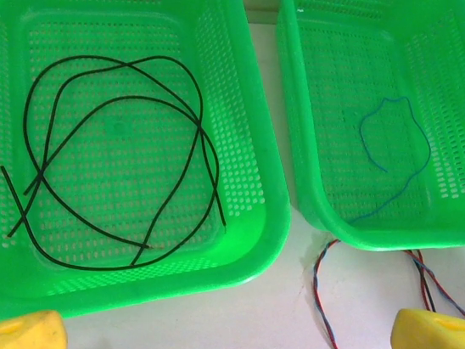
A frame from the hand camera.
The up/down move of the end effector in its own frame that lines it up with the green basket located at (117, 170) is 49 mm down.
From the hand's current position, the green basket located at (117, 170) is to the left.
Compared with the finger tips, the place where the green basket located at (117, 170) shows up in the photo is higher.
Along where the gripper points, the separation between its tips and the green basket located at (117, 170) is 263 mm.
